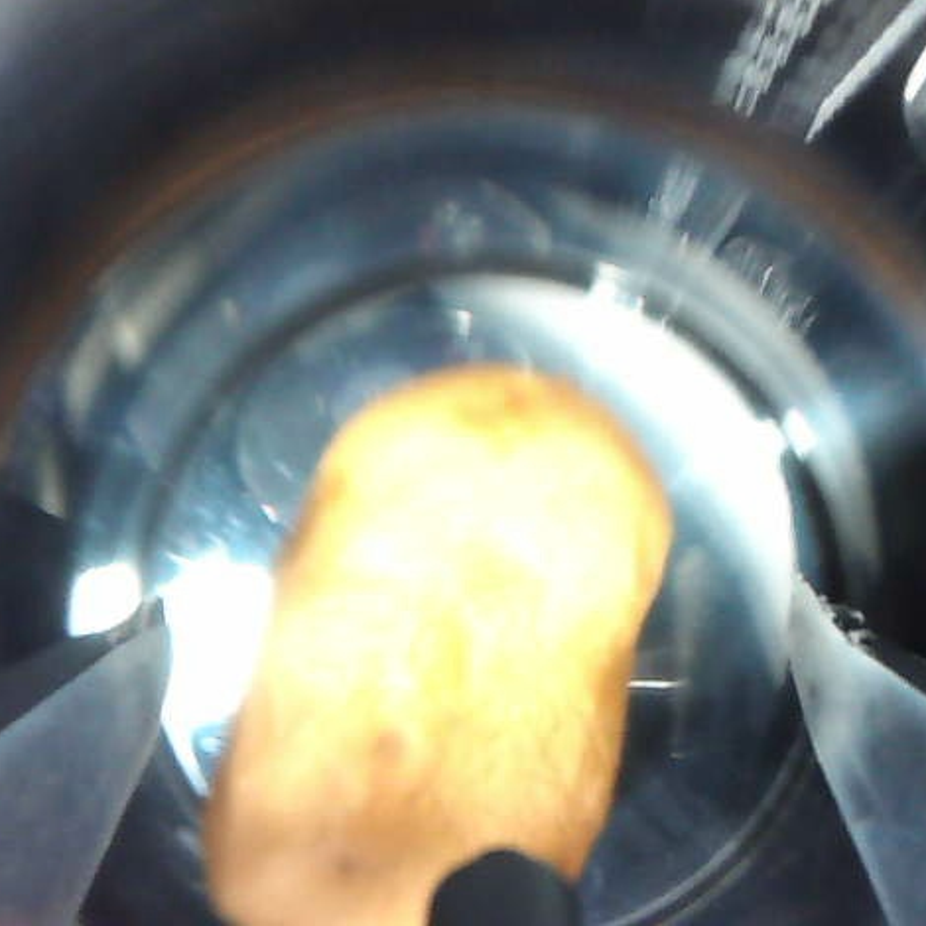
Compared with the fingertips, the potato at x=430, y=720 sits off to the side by 7 mm left.
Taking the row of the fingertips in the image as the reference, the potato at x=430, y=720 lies below it.
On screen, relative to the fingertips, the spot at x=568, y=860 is lower.
